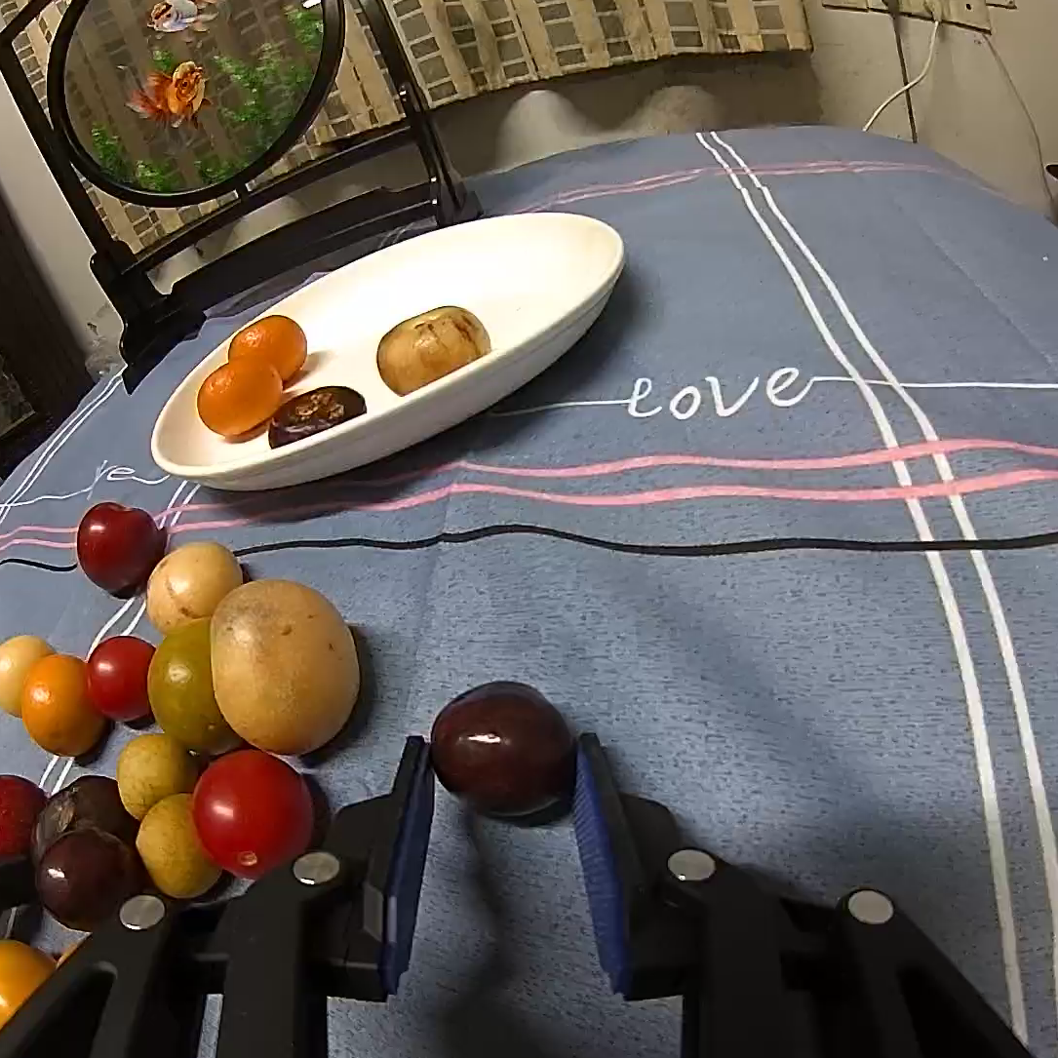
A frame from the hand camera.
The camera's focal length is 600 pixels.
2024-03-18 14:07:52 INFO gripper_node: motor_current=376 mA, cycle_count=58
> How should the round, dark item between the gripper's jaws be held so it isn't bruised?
Gently, with light, even pressure
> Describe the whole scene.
A gripper reaches over a table covered with a blue cloth that has white, pink and black lines, and a dark round item sits between its jaws. A cluster of red, orange, yellow and dark fruit-like items lies to the left, and a white oval dish further back holds a few more. Behind the dish, at the upper left, is a black-framed round panel decorated with goldfish and green plants.
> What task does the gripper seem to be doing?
It seems to be sorting or moving fruit-like items one at a time.
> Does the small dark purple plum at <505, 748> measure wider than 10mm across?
yes
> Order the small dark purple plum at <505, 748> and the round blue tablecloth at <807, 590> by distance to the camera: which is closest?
the small dark purple plum
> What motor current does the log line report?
376 mA
